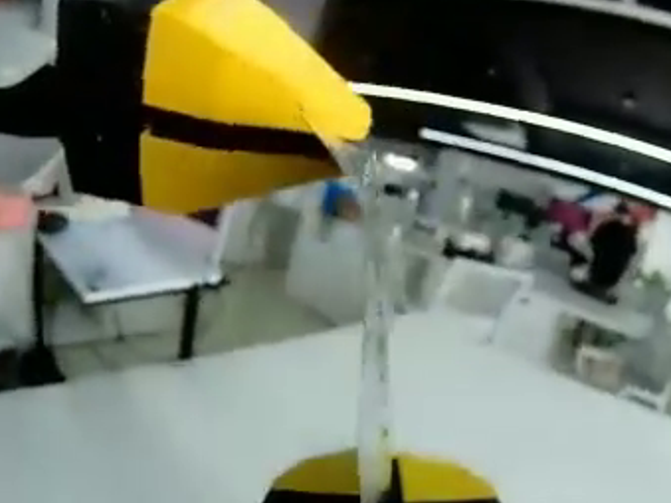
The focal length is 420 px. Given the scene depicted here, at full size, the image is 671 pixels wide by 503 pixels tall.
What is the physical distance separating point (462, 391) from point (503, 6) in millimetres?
2980

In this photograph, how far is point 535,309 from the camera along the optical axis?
2232 mm

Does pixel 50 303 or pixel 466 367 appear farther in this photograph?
pixel 50 303

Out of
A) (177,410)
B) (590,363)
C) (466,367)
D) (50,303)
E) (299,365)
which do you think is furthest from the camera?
(590,363)

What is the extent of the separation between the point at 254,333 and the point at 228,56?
8.827 ft

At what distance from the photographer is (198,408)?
1.778 feet

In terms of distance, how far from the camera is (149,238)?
79.9 centimetres

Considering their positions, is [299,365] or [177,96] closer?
[177,96]

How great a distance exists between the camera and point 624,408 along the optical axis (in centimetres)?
81.7

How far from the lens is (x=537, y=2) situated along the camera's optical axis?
2390 millimetres

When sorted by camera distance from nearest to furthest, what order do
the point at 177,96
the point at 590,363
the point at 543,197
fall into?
the point at 177,96 → the point at 590,363 → the point at 543,197

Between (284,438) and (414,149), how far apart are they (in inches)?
179.10

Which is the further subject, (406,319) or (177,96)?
(406,319)

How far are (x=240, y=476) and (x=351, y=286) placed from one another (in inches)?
100.18

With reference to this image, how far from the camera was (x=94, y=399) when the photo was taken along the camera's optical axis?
0.480 m

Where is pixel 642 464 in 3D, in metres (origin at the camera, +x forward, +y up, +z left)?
(0.563, -0.411, -0.570)

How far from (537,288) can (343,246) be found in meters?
1.379

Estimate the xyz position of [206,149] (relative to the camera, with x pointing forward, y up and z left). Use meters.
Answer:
(0.080, 0.020, 0.026)

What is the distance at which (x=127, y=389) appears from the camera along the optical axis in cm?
53.1

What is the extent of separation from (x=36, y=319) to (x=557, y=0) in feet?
11.523

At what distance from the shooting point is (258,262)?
3.778 metres

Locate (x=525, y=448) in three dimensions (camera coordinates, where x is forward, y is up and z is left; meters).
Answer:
(0.605, -0.338, -0.315)

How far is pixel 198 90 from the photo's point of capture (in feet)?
0.224
